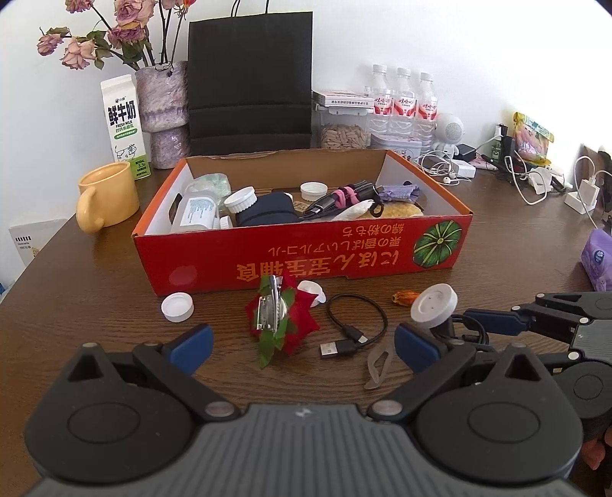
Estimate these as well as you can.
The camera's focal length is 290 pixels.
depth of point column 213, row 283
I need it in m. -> Roughly 0.254 meters.
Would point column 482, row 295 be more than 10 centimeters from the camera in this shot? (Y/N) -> Y.
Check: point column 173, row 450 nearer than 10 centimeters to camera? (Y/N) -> Y.
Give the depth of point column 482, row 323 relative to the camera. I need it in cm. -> Roughly 19.4 centimeters.
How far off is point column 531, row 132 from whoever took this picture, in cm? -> Roughly 61.4 centimeters.
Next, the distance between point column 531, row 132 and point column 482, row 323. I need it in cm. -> Roughly 82.8 centimeters.
